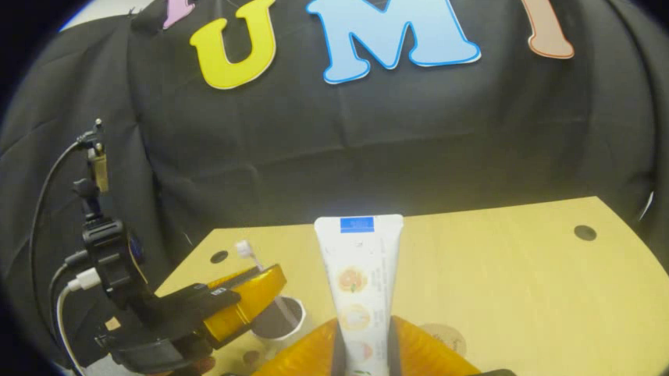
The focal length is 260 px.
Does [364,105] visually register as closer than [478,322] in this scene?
No

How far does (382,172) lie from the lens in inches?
23.26

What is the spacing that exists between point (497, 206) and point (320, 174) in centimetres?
45.7

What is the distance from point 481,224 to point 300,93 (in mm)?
536

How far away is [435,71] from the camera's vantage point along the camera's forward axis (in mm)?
445

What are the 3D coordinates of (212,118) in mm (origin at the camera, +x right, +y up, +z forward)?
(-368, 240, 669)

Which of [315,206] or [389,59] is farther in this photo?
[315,206]

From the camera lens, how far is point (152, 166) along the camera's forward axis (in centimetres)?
78.8

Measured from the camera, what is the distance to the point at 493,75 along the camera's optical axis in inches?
15.58

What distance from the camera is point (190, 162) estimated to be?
0.743 metres

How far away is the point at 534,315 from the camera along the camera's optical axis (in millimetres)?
206

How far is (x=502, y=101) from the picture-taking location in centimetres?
41.3

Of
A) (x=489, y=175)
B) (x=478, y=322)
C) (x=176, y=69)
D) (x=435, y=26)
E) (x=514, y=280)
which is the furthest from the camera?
(x=176, y=69)

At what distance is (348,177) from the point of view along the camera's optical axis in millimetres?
629

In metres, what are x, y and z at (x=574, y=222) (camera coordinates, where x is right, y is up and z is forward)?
(0.484, -0.066, 0.333)

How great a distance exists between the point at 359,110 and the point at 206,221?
685 mm

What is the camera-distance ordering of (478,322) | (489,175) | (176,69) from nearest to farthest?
(478,322) < (489,175) < (176,69)

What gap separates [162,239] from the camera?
775 millimetres

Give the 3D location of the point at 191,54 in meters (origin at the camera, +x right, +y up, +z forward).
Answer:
(-0.469, 0.494, 0.600)

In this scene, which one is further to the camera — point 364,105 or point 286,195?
point 286,195

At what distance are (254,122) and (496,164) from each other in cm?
61.8

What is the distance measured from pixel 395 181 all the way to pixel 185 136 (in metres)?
0.675

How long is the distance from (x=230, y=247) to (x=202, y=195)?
11.57 inches
